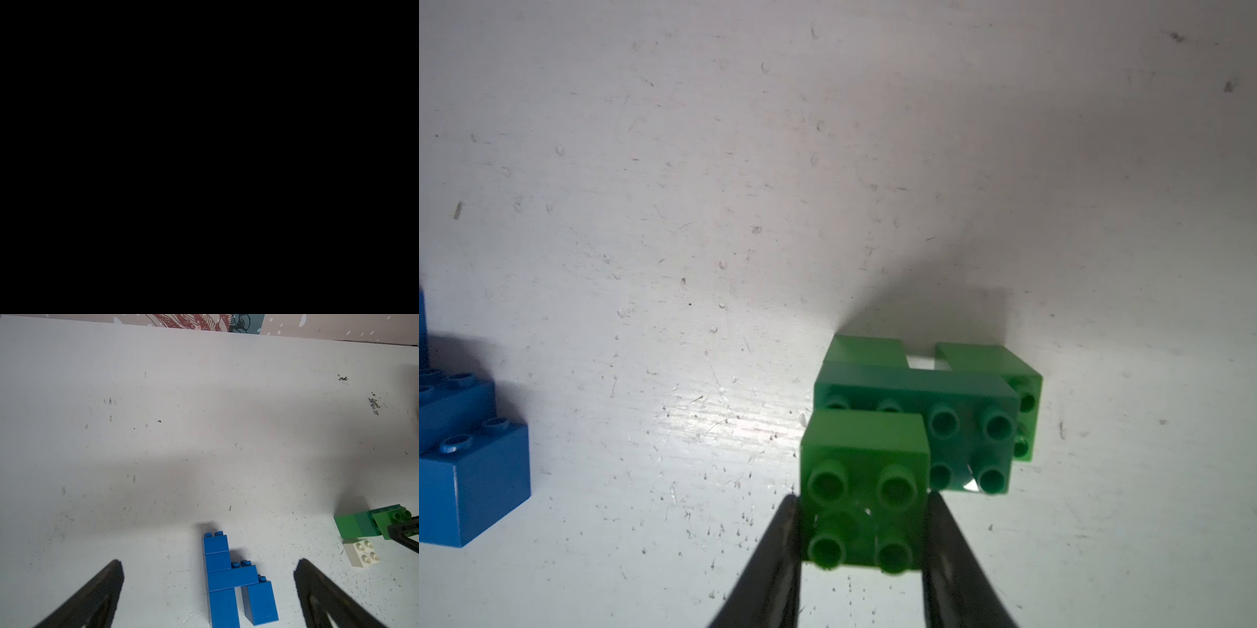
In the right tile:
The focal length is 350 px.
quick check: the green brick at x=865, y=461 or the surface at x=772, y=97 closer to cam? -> green brick at x=865, y=461
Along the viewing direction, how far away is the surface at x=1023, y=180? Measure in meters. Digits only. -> 0.146
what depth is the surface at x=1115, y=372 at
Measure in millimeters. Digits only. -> 156
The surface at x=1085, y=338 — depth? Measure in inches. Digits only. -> 6.1
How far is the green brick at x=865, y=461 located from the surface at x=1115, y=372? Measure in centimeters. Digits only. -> 14.2
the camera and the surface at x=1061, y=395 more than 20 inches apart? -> no
